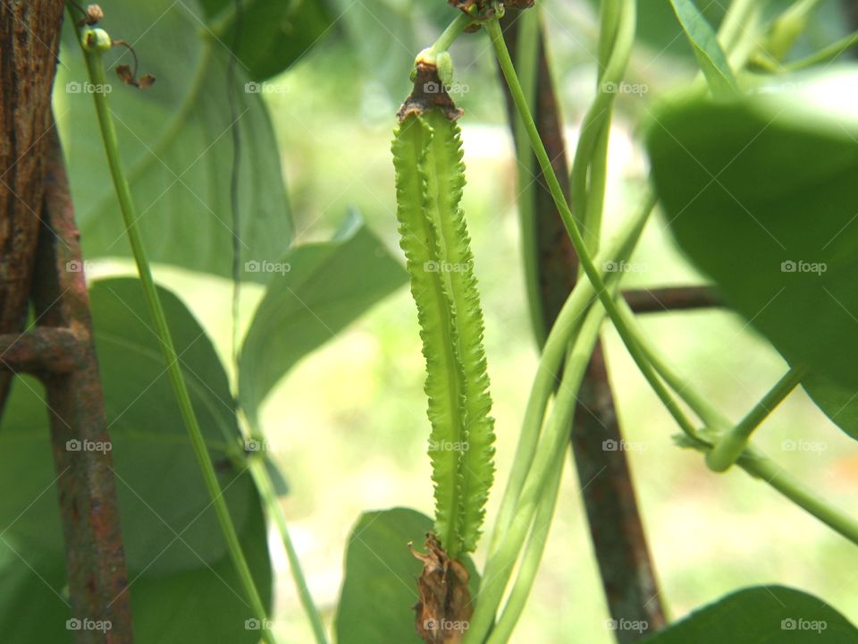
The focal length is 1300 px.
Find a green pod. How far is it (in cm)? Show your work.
Position in the image: (447, 324)
Opposite edges: (425, 113), (472, 549)
Apparent size = √((472 - 425)² + (549 - 113)²) = 439 px
Actual size ≈ 10.6 cm
Distance = focal length × actual size / apparent size = 1300 × 10.6 / 439 = 31.4 cm
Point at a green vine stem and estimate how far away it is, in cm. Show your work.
Position in the image: (579, 240)
Opposite edges: (486, 25), (690, 436)
Apparent size = √((690 - 486)² + (436 - 25)²) = 459 px
Actual size ≈ 11.5 cm
Distance = focal length × actual size / apparent size = 1300 × 11.5 / 459 = 32.6 cm
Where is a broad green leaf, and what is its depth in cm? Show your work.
Position in the image: (312, 304)
Opposite edges: (239, 395), (374, 236)
Apparent size = √((374 - 239)² + (395 - 236)²) = 209 px
Actual size ≈ 7.0 cm
Distance = focal length × actual size / apparent size = 1300 × 7.0 / 209 = 43.5 cm
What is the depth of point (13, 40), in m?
0.328
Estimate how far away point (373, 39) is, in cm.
56.6
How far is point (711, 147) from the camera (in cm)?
24.5
